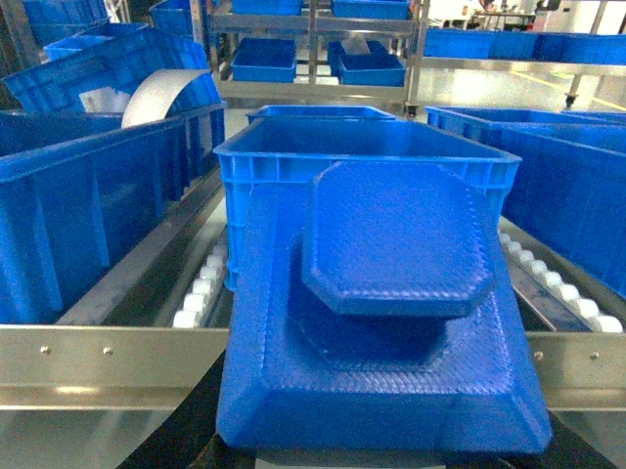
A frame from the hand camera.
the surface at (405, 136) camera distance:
79.6 centimetres
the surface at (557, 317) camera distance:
41.9 centimetres
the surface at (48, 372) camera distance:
37.2 centimetres
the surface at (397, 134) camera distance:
79.6 centimetres
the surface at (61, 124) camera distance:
72.8 centimetres
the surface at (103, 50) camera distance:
74.3 centimetres
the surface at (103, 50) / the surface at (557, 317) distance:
86.3 centimetres
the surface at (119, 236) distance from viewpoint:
52.5 centimetres
